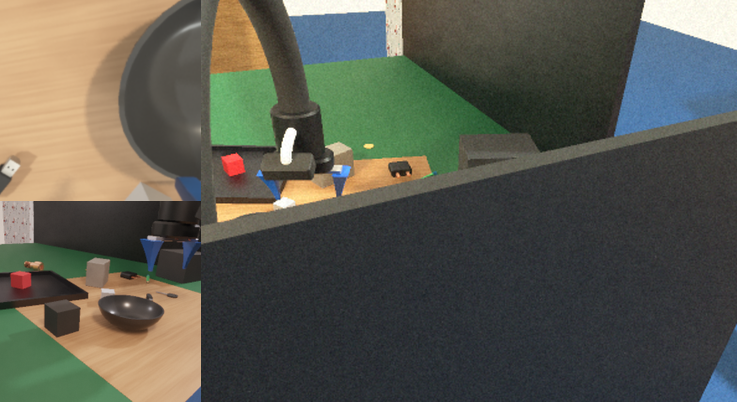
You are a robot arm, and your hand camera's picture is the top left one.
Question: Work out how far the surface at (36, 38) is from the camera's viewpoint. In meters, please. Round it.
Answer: 0.17

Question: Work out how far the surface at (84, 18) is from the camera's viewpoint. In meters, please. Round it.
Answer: 0.17

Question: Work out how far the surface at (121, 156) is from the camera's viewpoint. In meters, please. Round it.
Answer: 0.21

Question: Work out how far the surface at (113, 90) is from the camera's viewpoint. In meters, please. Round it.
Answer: 0.19

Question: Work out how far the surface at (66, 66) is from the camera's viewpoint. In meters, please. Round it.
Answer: 0.18

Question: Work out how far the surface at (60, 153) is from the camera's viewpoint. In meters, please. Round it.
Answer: 0.20

